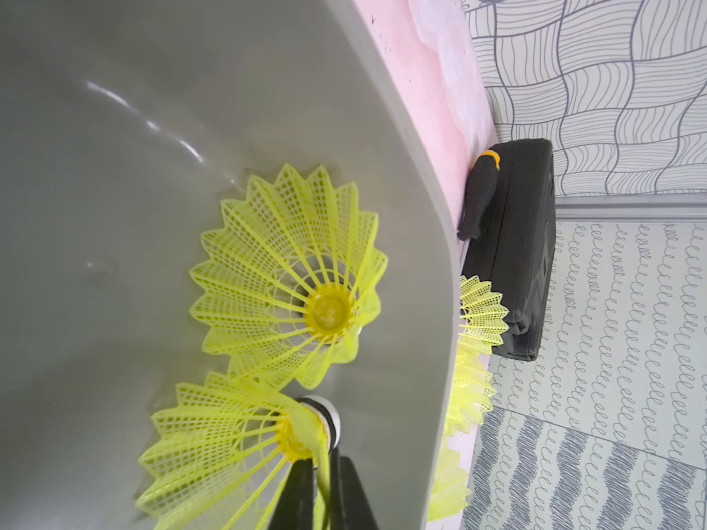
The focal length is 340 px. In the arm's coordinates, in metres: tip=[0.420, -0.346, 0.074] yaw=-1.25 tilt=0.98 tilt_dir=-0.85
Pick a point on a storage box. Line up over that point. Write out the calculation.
Storage box: pixel (2, 202)
Spot straight below the gripper: (229, 432)
Offset right in the image: about -0.051 m
Offset up in the image: about 0.070 m
Image right, in the arm's axes = (cos(yaw), sin(yaw)) = (cos(-1.25), sin(-1.25)) = (0.315, -0.949)
Image up, in the arm's axes = (-sin(yaw), cos(yaw)) = (0.949, 0.315)
Move = offset right * image right + offset up * image up = -0.051 * (0.315, -0.949) + 0.070 * (0.949, 0.315) = (0.050, 0.070) m
Target = tip + move = (0.420, -0.346) + (0.050, 0.070) = (0.470, -0.276) m
Length of the move = sqrt(0.050^2 + 0.070^2) = 0.086 m
Lined up already (within 0.02 m)? 0.086 >= 0.02, so no
